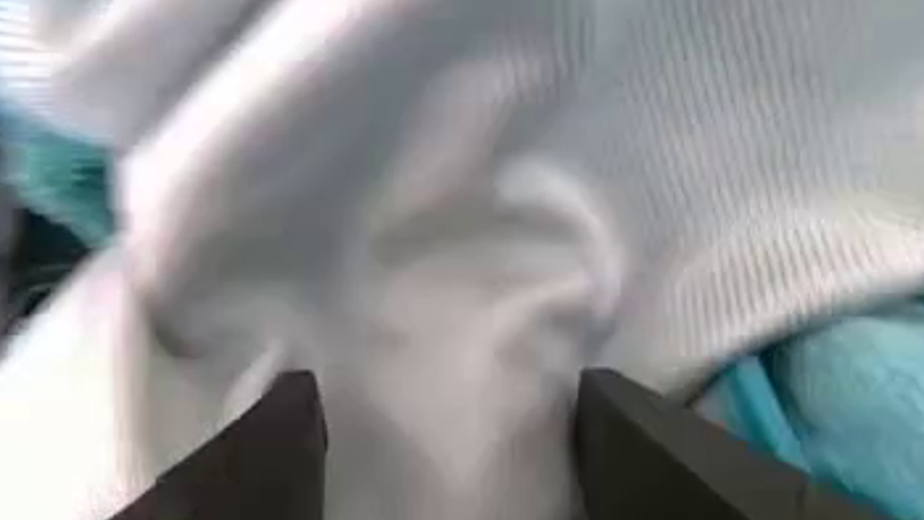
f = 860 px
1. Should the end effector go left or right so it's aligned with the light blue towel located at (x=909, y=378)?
right
